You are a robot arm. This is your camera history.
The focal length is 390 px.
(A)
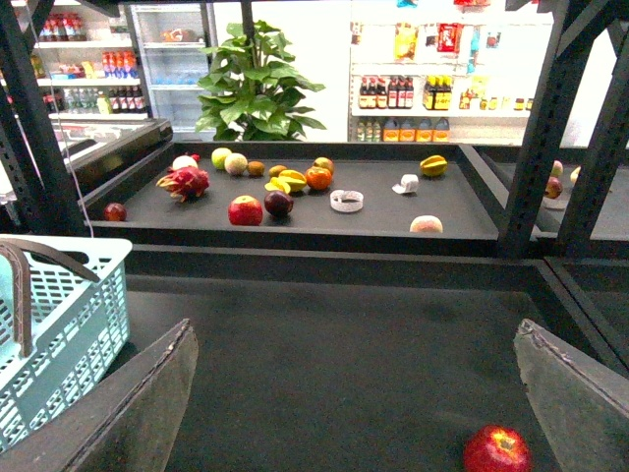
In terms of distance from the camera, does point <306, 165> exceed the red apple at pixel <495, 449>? Yes.
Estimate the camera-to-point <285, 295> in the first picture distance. Approximately 80.0 centimeters.
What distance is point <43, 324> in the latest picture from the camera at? Approximately 45.0 centimeters.
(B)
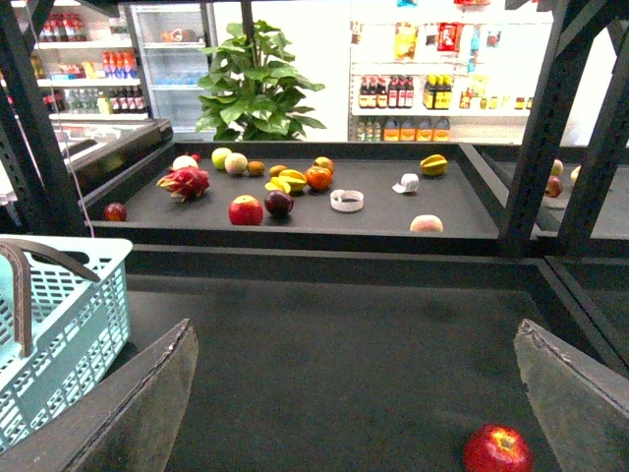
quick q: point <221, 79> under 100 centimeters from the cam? No.
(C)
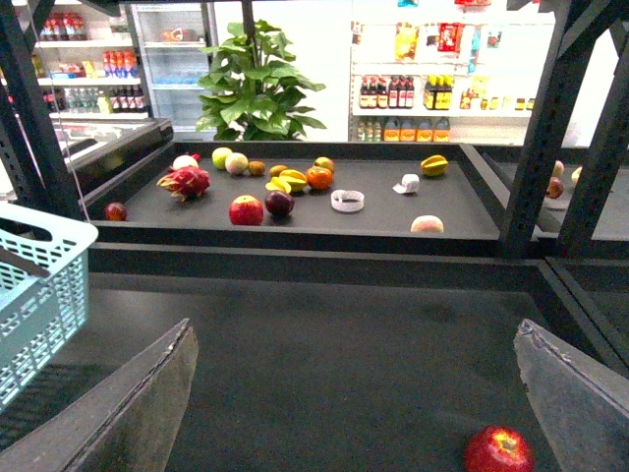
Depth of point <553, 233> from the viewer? Approximately 85.2 centimeters.
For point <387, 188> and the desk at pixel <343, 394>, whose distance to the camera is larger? Point <387, 188>.
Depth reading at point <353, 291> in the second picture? Approximately 80.9 centimeters.
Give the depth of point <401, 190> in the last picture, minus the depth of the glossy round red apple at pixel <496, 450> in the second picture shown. 76.5 centimeters.
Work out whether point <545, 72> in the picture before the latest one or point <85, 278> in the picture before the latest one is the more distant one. Point <545, 72> in the picture before the latest one.
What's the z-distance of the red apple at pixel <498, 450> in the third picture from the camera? Approximately 44.8 centimeters.
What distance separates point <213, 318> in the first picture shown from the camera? Approximately 74.5 centimeters.
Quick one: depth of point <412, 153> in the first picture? Approximately 144.6 centimeters.
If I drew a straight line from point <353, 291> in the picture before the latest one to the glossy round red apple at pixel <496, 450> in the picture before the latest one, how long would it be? Approximately 40.8 centimeters.
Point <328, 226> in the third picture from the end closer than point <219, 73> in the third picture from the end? Yes.
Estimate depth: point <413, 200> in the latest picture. Approximately 116.5 centimeters.
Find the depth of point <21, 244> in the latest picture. Approximately 60.7 centimeters.
